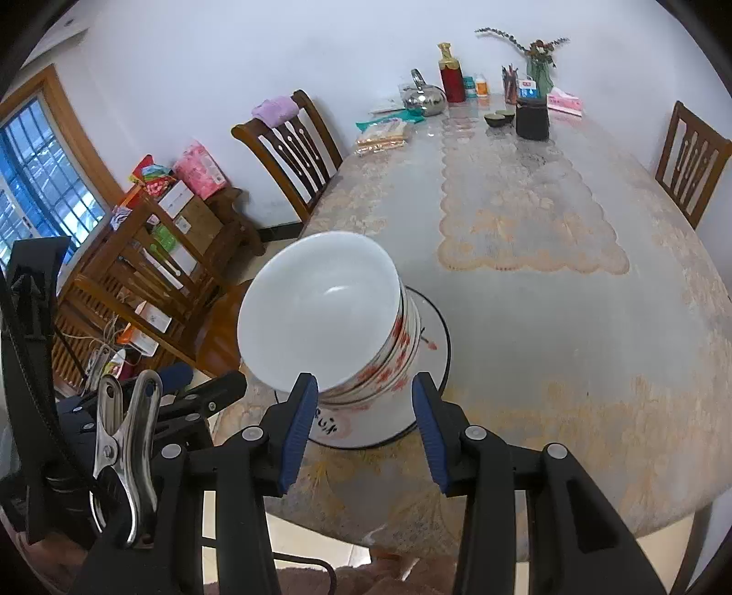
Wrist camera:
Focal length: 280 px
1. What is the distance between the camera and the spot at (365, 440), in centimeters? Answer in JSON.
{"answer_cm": 20.6}
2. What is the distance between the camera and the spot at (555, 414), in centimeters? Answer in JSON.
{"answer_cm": 21.2}
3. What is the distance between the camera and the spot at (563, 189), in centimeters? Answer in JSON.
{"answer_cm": 38.9}
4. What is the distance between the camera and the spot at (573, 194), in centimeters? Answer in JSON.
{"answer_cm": 37.6}
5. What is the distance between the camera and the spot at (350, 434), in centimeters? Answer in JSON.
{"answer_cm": 21.1}
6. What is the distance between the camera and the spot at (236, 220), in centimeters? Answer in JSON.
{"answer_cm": 162.2}
